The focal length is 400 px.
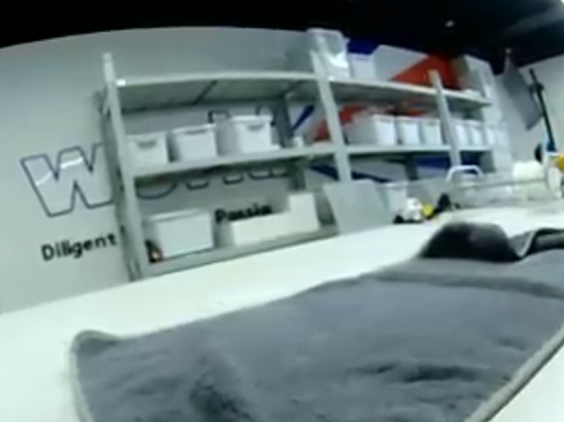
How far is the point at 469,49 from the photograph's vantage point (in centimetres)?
477.5

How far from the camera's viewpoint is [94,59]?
2686 millimetres

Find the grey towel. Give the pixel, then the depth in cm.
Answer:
(336, 379), 22.7 cm

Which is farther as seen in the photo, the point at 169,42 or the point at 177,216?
the point at 169,42

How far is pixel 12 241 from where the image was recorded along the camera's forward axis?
2.211 metres

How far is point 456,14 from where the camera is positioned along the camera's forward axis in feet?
12.354

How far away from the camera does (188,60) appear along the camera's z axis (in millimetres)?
3069

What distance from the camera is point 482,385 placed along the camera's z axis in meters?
0.184

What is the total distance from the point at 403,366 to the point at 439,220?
1.218m

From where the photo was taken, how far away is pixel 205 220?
255.6 centimetres

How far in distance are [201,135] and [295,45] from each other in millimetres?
1432

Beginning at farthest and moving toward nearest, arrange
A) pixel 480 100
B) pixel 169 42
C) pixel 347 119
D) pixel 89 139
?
pixel 480 100 > pixel 347 119 > pixel 169 42 > pixel 89 139

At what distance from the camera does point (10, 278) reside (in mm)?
2172

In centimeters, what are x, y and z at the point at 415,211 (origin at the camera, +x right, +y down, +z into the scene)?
(48.9, -1.5, 140.3)

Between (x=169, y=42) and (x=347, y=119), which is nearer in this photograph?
(x=169, y=42)

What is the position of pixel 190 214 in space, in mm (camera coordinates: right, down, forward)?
(-583, 20, 2492)

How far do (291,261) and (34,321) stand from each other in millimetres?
549

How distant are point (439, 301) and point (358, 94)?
3348mm
